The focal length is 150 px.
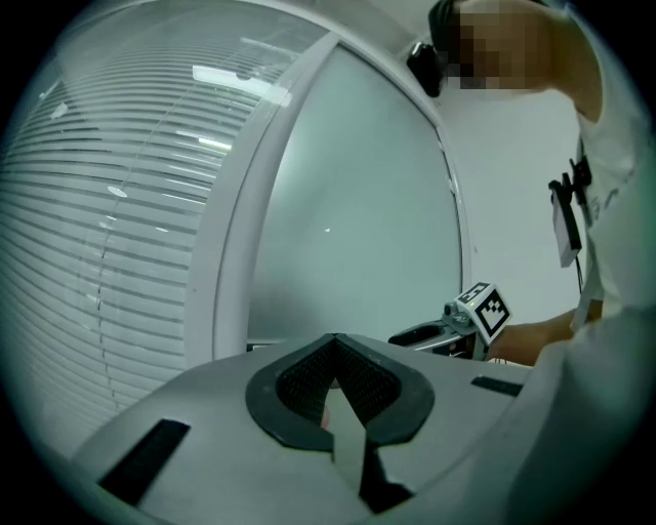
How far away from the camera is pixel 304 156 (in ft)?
0.834

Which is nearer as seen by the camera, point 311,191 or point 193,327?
point 193,327

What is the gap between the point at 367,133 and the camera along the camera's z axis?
358 millimetres

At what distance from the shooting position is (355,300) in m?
0.296

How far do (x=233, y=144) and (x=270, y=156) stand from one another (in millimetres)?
53

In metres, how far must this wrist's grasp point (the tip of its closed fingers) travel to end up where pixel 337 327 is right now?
0.177

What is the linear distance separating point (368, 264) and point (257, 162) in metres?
0.265

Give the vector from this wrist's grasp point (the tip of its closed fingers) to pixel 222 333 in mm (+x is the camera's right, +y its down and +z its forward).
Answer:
(-124, 26, 30)

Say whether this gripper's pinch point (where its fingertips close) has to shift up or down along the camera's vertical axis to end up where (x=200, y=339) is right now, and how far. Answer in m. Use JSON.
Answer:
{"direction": "down", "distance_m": 0.031}

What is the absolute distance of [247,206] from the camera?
0.162 meters

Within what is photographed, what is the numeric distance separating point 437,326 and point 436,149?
0.997 m

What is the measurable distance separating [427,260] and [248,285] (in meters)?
0.511

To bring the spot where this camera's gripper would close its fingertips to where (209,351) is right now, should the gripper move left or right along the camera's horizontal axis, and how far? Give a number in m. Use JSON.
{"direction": "left", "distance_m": 0.139}

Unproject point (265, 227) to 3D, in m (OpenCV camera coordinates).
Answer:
(-0.093, -0.050, 0.215)

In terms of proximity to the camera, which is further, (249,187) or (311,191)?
(311,191)

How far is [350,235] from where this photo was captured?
0.976ft

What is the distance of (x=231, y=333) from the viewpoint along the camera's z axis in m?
0.146

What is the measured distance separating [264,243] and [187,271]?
0.353 feet

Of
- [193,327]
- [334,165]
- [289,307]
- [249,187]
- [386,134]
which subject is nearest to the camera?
[193,327]

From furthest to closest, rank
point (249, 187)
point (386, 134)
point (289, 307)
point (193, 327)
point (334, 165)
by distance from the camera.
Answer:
point (386, 134), point (334, 165), point (289, 307), point (249, 187), point (193, 327)

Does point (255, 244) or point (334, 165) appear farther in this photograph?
point (334, 165)

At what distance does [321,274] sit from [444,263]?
54.6cm

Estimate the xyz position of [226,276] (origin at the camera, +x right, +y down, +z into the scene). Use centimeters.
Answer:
(-11.0, 1.6, 14.7)

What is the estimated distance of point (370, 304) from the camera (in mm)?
317

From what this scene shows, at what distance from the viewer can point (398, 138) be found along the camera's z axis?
450mm

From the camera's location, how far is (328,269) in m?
0.269

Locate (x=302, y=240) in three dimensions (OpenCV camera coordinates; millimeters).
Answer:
(-43, -34, 247)
